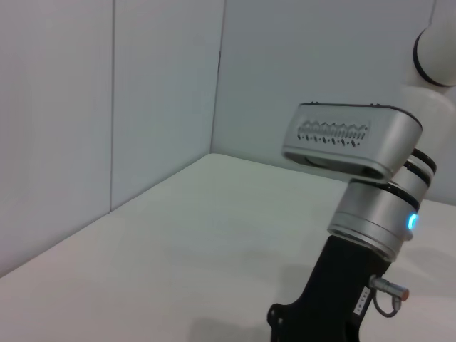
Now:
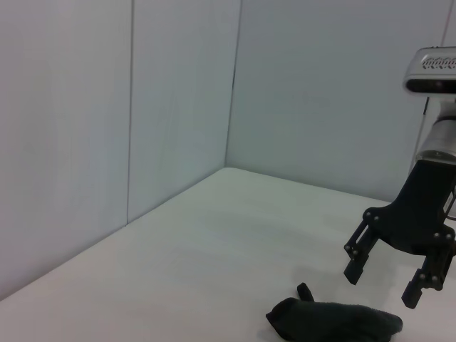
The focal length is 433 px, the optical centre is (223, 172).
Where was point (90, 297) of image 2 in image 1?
[72, 287]
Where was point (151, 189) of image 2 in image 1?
[134, 175]
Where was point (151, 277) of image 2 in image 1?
[134, 266]
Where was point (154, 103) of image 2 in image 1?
[136, 87]
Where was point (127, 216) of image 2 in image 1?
[110, 204]
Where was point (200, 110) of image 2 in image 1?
[184, 95]
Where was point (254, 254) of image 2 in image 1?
[239, 241]
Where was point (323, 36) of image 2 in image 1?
[309, 19]
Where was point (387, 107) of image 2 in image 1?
[373, 92]
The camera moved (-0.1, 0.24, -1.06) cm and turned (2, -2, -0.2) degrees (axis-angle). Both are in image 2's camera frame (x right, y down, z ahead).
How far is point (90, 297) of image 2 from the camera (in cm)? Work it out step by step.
In image 1: (72, 287)
Lens distortion: small
Without the rotation = (72, 287) rotated by (-2, 2, 0.2) degrees = (87, 301)
Parallax in y = 301 - 297 = 4 px, too small to triangulate
Estimated depth ~ 50.6 cm
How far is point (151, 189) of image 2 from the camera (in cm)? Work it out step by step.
In image 1: (134, 175)
Lens distortion: small
Without the rotation = (134, 175) rotated by (-2, 2, 0.2) degrees = (150, 190)
Parallax in x = 150 - 151 = -1 px, too small to triangulate
Estimated depth ~ 72.8 cm
